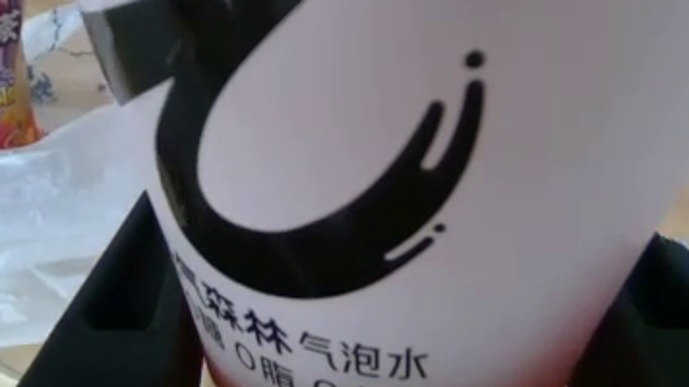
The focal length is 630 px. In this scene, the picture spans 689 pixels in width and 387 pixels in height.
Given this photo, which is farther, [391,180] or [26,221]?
[26,221]

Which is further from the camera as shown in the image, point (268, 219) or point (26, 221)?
point (26, 221)

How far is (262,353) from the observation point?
0.250 feet

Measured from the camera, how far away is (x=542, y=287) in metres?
0.07

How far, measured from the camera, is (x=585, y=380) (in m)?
0.09

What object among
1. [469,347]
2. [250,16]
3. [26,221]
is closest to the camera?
[250,16]

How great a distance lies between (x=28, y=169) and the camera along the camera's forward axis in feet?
0.91

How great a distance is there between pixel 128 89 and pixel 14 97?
0.34 metres

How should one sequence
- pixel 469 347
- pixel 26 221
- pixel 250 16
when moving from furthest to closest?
pixel 26 221
pixel 469 347
pixel 250 16

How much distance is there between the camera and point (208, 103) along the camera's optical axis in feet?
0.18

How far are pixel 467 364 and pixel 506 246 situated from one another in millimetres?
19

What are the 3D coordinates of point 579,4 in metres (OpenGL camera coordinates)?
(0.017, 0.014, -0.046)

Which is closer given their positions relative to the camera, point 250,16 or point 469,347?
point 250,16

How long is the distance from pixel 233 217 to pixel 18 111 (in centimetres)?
34.9

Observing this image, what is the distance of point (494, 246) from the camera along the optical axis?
61mm

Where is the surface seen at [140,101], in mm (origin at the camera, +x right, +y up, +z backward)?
(-20, 9, -60)

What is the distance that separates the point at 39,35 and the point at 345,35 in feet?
1.50

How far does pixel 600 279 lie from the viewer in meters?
0.07

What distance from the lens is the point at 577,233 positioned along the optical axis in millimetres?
62

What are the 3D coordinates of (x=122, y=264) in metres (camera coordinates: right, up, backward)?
(-0.032, -0.010, -0.090)

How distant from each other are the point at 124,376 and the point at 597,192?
0.06 metres

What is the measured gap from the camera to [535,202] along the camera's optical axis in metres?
0.06

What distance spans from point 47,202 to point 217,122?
25.6 cm
